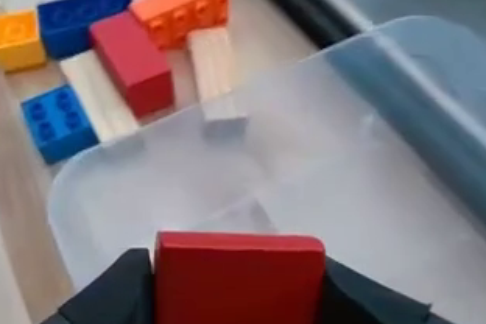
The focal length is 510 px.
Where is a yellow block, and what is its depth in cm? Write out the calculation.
Pixel: (14, 39)
Edges: (10, 14), (21, 69)
Size in the image = √((21 − 10)² + (69 − 14)²) = 56 px
Physical size ≈ 3.8 cm
Depth = focal length × physical size ÷ size in the image = 510 × 3.8 ÷ 56 = 34.6 cm
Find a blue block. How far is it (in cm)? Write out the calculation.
Pixel: (59, 128)
Edges: (43, 94), (73, 154)
Size in the image = √((73 − 43)² + (154 − 94)²) = 67 px
Physical size ≈ 4.1 cm
Depth = focal length × physical size ÷ size in the image = 510 × 4.1 ÷ 67 = 31.2 cm
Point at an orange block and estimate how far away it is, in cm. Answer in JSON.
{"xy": [189, 8], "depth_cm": 32.5}
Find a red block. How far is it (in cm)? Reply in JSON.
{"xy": [237, 281], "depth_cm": 8.7}
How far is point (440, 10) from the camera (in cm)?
162.9
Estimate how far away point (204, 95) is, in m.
0.30
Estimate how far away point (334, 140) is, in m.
0.29
